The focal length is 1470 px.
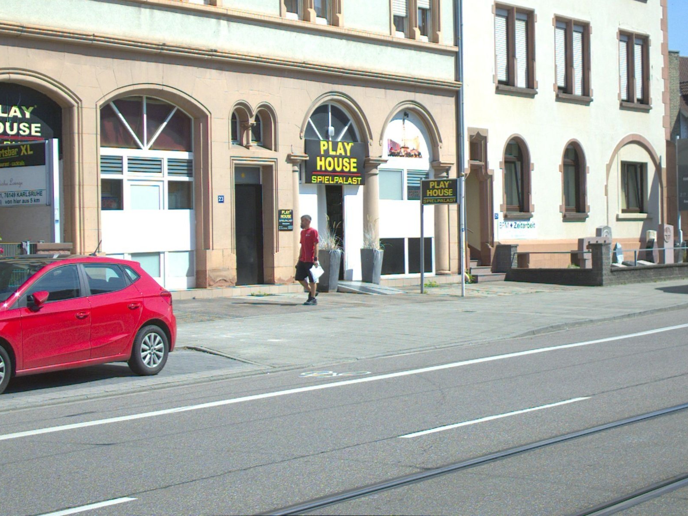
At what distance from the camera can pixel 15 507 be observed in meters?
8.92

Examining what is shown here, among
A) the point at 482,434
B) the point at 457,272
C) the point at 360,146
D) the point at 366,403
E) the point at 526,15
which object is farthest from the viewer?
the point at 526,15

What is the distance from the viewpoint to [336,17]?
3281 centimetres

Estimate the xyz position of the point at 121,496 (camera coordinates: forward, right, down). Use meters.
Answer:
(9.14, -1.38, 1.47)

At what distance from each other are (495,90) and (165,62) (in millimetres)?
12006

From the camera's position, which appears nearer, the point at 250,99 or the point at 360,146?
the point at 250,99

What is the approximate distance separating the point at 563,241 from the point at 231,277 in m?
13.5

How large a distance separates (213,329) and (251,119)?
768 centimetres

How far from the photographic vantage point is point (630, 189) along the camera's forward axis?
43.6m

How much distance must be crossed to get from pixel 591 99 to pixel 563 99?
154cm

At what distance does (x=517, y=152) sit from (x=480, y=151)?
1732mm

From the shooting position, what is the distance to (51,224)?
89.0 ft

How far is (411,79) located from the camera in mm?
34152

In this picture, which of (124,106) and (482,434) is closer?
(482,434)

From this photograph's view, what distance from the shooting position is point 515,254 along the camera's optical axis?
124 ft

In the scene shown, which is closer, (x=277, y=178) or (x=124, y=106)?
(x=124, y=106)

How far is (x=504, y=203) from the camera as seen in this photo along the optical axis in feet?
124

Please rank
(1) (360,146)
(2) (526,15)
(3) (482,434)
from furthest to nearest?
1. (2) (526,15)
2. (1) (360,146)
3. (3) (482,434)

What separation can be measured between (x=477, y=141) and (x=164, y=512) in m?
29.0

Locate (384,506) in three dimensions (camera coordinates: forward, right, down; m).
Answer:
(8.63, 0.24, 1.44)

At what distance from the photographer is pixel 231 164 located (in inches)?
1162

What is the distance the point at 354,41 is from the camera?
32.8 metres

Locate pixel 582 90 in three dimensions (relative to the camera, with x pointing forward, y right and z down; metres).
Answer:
(41.25, 6.64, -4.63)
